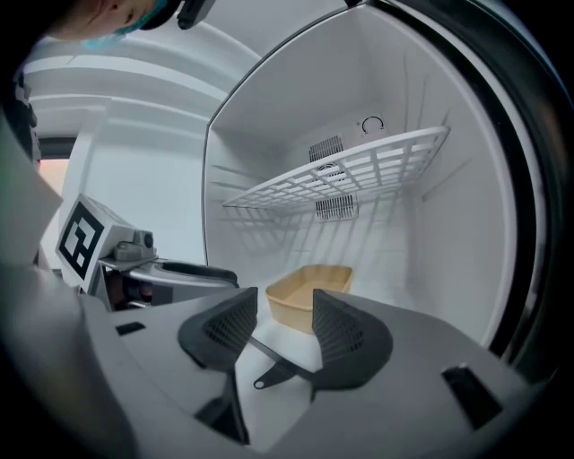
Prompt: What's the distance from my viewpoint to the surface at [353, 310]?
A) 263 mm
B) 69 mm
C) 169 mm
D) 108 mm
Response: B

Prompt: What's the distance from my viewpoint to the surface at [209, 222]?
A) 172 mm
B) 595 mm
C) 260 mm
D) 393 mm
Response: C

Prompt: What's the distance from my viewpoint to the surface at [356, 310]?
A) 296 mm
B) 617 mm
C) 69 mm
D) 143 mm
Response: C

